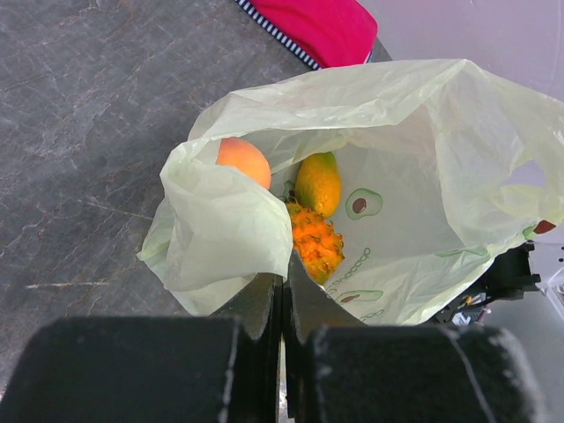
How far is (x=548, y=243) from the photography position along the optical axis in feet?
1.673

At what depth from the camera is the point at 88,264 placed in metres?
0.344

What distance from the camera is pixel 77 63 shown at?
0.390 meters

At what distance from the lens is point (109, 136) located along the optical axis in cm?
38.8

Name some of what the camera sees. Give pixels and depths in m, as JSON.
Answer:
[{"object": "orange pineapple", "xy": [315, 241], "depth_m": 0.374}, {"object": "folded red shirt", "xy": [322, 26], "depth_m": 0.578}]

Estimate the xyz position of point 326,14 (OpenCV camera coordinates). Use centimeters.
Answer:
(6.8, -34.1, 58.9)

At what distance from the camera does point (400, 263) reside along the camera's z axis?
1.192 feet

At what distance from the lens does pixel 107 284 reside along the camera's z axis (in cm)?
34.8

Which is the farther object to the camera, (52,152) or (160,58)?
(160,58)

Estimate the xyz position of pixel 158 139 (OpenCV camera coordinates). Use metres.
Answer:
(-0.156, -0.089, 0.417)

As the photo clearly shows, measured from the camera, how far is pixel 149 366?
31mm

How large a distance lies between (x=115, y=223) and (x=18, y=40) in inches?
8.65

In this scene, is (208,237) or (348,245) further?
(348,245)

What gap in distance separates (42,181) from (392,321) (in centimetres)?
36.8

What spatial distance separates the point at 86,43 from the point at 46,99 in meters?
0.089

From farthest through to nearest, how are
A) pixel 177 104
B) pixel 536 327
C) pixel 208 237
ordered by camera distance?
pixel 536 327 > pixel 177 104 > pixel 208 237

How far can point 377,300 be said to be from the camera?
0.352 meters

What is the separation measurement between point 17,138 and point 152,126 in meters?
0.135
